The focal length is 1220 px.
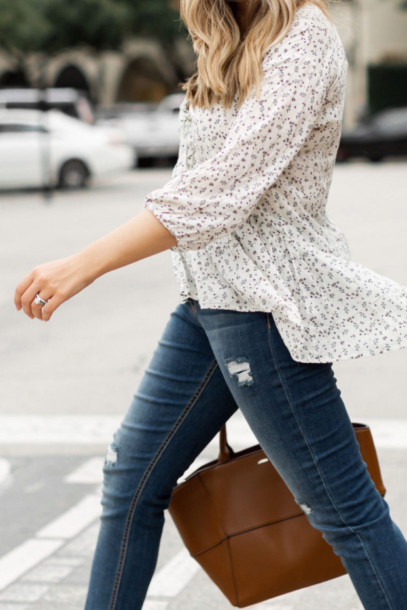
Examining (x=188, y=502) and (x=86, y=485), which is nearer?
(x=188, y=502)

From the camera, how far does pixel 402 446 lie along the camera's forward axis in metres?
5.32

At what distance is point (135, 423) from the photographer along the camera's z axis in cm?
263

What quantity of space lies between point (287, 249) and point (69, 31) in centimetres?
4184

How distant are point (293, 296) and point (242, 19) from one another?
57cm

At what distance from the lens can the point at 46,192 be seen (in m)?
20.7

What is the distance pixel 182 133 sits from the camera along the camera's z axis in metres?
2.54

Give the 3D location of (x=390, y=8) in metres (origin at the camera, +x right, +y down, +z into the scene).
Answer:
(6.20, -9.78, 40.20)

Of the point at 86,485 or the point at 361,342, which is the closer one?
the point at 361,342

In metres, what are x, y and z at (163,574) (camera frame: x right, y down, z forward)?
(-0.13, 0.87, 3.94)

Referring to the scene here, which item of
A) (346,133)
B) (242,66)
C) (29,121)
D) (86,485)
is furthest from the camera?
(346,133)

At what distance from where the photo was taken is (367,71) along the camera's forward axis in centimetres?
3979

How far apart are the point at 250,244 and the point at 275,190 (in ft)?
0.38

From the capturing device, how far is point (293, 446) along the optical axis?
243 centimetres

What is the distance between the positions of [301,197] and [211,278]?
24cm

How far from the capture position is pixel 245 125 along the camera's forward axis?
2299 mm

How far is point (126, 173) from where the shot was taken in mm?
27762

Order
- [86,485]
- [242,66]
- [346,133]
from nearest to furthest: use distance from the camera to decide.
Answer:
1. [242,66]
2. [86,485]
3. [346,133]

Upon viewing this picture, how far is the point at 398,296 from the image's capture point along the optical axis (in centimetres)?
246

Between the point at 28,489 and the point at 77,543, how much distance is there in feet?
2.27

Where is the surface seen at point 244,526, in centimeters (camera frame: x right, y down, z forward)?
(9, 48, 264)

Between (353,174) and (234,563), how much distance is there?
23.2 metres

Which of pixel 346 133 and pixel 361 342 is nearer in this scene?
pixel 361 342
